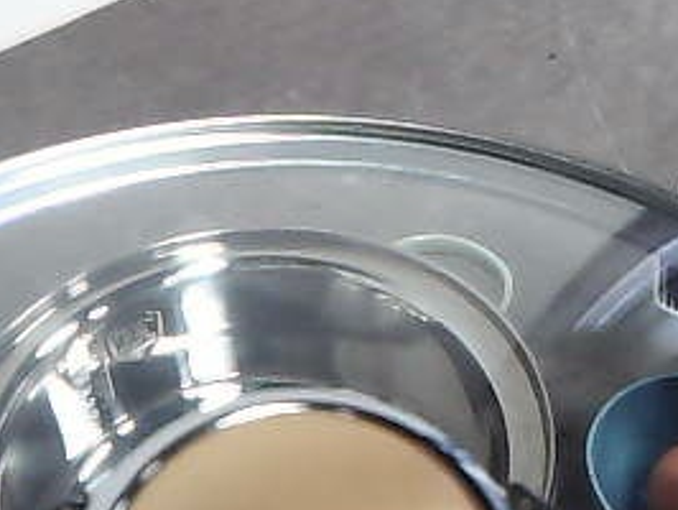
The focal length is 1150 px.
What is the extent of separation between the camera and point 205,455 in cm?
10.4

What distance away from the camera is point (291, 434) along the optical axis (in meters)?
0.105

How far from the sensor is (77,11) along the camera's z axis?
94.7cm

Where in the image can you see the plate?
(618, 444)

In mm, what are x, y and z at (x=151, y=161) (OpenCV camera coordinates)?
(-32, -16, 195)

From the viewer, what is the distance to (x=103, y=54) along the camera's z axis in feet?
2.952

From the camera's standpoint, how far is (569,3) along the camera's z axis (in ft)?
3.021

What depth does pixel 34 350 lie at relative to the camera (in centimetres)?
18.6

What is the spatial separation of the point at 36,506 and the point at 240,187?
62 mm

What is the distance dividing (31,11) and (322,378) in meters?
0.798

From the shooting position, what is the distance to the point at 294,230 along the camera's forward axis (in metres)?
0.195

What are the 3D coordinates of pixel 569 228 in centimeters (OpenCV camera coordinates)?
(4.0, -0.5, 20.0)

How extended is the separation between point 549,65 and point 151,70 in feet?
0.974

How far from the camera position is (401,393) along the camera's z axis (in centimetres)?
19.4

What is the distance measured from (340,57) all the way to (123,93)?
0.542ft
